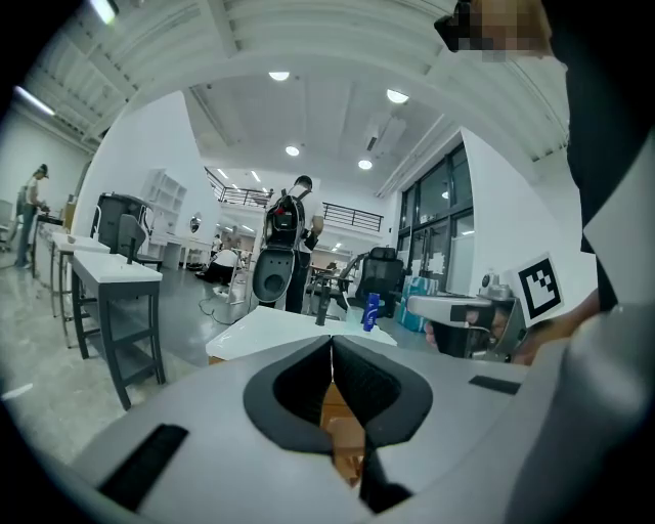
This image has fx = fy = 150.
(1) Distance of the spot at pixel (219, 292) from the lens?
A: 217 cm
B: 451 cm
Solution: A: 217 cm
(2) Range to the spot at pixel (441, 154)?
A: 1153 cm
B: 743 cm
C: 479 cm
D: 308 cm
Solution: D: 308 cm
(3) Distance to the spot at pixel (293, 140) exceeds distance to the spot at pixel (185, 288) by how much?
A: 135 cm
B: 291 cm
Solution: B: 291 cm
